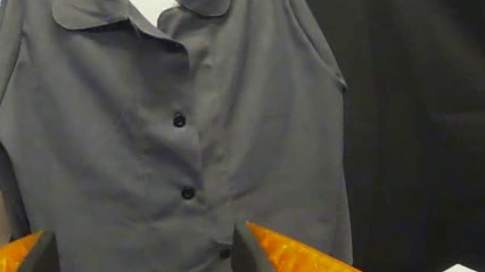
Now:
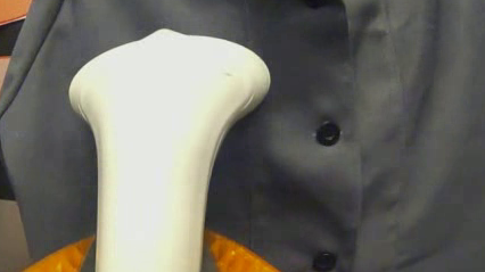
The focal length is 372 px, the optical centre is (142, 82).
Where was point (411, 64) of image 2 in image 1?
[227, 82]
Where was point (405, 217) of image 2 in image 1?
[230, 165]
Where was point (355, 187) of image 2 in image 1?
[197, 147]
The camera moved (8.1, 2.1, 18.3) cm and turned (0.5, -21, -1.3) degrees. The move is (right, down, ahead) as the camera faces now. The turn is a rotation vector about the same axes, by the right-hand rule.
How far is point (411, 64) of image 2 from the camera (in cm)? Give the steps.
In image 1: (227, 82)
Lens distortion: too large to triangulate
Estimated depth ≈ 19.8 cm
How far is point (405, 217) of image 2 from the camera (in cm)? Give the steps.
In image 1: (230, 165)
Lens distortion: too large to triangulate
Estimated depth ≈ 18.1 cm
